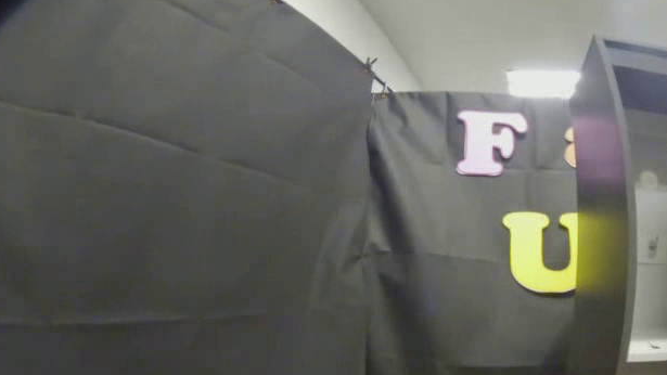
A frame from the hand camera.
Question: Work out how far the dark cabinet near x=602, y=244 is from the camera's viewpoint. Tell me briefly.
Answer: Close to 419 mm.

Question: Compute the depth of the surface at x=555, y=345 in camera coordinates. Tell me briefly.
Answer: Close to 684 mm.

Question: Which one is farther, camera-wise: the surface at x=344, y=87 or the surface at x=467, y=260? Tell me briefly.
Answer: I'd go with the surface at x=344, y=87.

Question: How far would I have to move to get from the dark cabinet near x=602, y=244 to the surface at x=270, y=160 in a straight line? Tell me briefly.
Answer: ~697 mm

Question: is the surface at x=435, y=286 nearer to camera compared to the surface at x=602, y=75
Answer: No.

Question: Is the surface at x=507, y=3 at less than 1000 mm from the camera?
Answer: No.

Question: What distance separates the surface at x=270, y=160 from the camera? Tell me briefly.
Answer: It's about 796 mm away.

